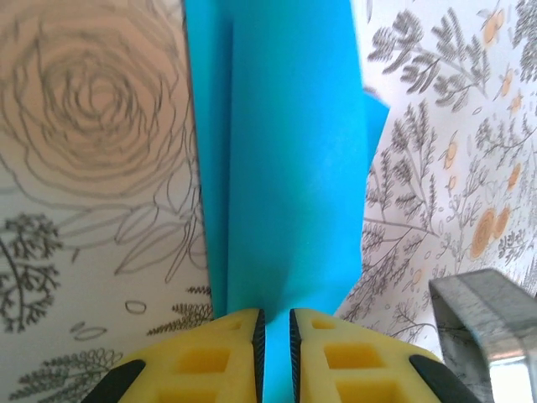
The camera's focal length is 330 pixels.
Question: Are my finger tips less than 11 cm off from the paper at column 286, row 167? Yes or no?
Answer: Yes

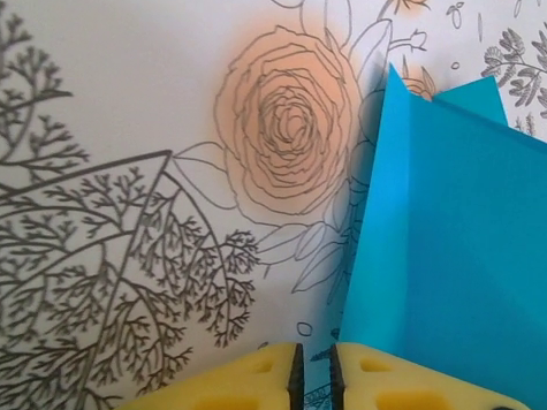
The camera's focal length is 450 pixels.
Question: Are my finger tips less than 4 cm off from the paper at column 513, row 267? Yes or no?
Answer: No

